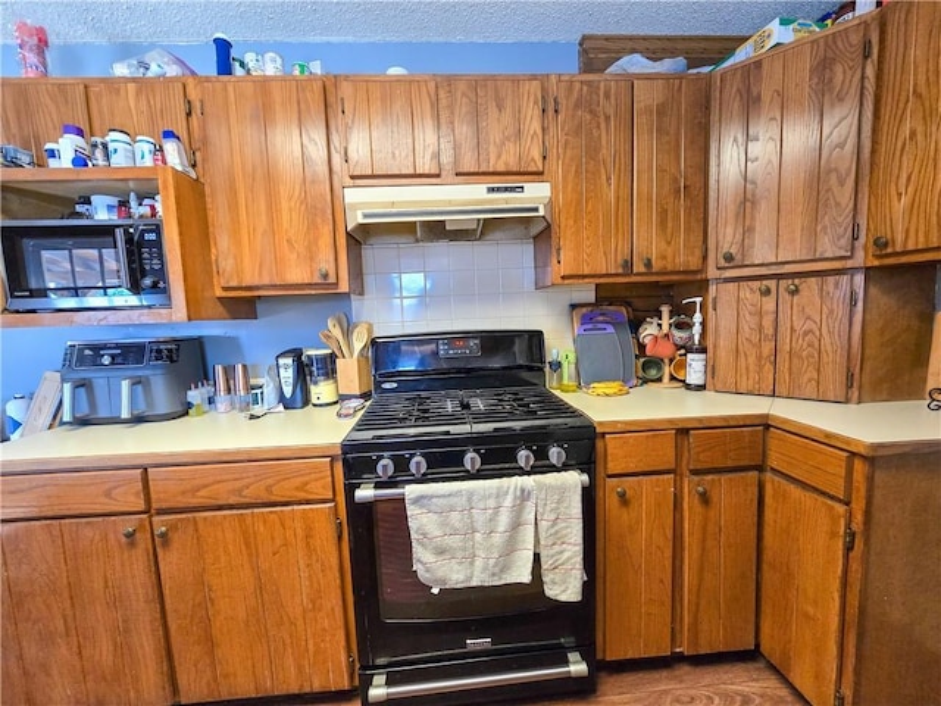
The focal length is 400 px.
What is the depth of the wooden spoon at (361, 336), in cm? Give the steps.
Edge pixels: (360, 321), (360, 355)
Physical size across the line of sight ≈ 14.3 cm
Size in the image = 355 − 321 = 34 px
Depth = focal length × physical size ÷ size in the image = 400 × 14.3 ÷ 34 = 168.2 cm
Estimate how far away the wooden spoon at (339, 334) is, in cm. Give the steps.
Edge pixels: (339, 312), (343, 357)
Physical size across the line of sight ≈ 18.8 cm
Size in the image = √((343 − 339)² + (357 − 312)²) = 45 px
Depth = focal length × physical size ÷ size in the image = 400 × 18.8 ÷ 45 = 167.1 cm
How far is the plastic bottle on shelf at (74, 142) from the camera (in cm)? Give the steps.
Edge pixels: (73, 124), (73, 167)
Physical size across the line of sight ≈ 14.5 cm
Size in the image = 167 − 124 = 43 px
Depth = focal length × physical size ÷ size in the image = 400 × 14.5 ÷ 43 = 134.9 cm
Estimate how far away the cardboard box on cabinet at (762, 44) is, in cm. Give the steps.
Edge pixels: (712, 68), (828, 23)
Physical size across the line of sight ≈ 42.9 cm
Size in the image = √((828 − 712)² + (68 − 23)²) = 124 px
Depth = focal length × physical size ÷ size in the image = 400 × 42.9 ÷ 124 = 138.4 cm
